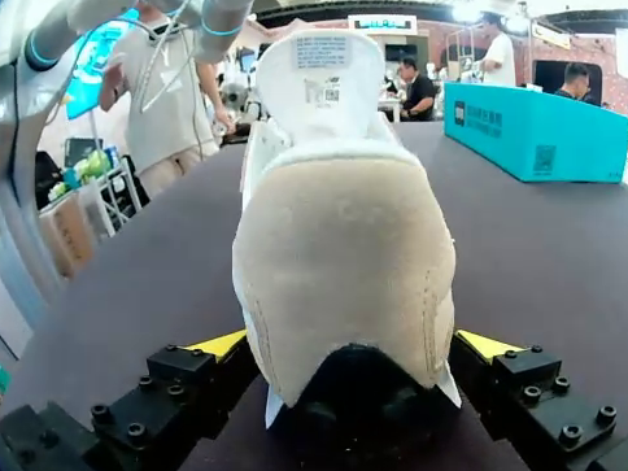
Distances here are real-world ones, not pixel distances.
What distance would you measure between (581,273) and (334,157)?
24.1cm

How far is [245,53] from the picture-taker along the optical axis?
4.397m

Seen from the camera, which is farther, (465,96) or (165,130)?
(165,130)

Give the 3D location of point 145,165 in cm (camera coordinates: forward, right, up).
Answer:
(90.4, -67.0, 26.8)

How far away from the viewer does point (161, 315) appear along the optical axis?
7.68 inches

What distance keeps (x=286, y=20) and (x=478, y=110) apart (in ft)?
24.601

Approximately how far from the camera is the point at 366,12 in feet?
16.299

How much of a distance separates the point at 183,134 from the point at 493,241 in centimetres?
109.5

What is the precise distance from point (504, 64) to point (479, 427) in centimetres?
279.2

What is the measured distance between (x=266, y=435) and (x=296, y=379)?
0.080m

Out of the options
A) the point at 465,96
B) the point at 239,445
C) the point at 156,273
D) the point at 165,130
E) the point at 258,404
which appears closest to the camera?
the point at 239,445

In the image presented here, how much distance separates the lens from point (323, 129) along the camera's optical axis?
0.516 feet

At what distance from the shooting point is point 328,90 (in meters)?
0.151

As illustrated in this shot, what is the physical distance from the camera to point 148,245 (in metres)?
0.309

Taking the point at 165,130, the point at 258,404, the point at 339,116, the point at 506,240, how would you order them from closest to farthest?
the point at 258,404 < the point at 339,116 < the point at 506,240 < the point at 165,130

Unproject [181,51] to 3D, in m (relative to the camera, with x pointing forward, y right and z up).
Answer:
(0.869, -0.602, 0.769)

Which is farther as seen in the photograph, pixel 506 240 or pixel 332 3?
pixel 332 3

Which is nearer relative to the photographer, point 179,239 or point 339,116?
point 339,116

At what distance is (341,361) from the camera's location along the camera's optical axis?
60 millimetres

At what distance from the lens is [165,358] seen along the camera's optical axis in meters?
0.067

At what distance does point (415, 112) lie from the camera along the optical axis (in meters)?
2.534

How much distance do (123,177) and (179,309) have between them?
210.9cm

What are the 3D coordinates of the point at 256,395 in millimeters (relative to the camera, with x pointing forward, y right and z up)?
(131, -35, -87)
